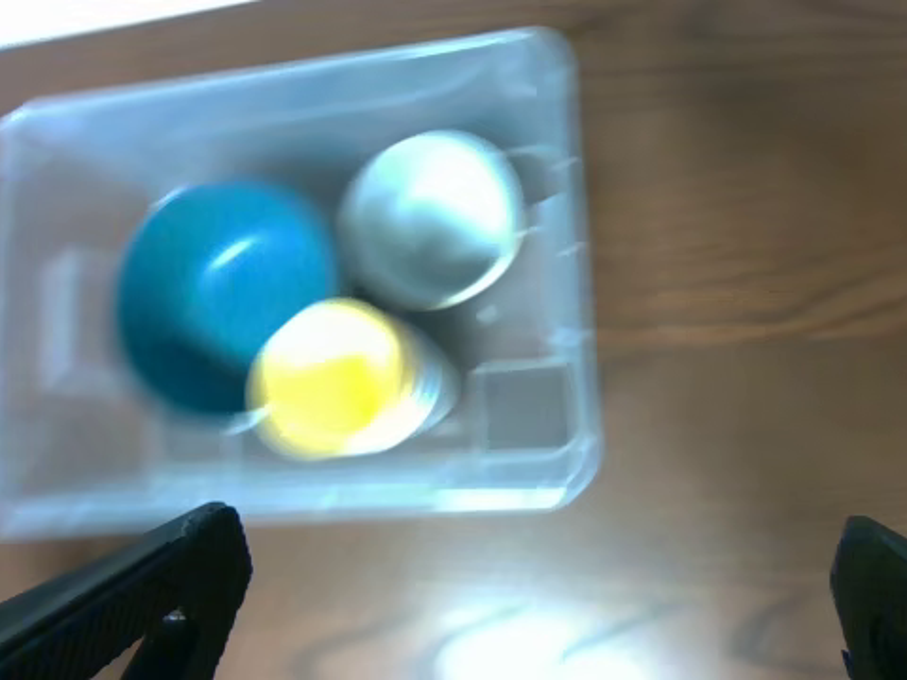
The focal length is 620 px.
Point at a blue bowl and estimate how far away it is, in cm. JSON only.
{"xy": [231, 265], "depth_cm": 46.2}
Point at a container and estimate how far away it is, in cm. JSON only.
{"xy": [89, 463], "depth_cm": 43.5}
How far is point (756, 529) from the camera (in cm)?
43.7
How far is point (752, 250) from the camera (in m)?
0.461
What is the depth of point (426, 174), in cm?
46.3
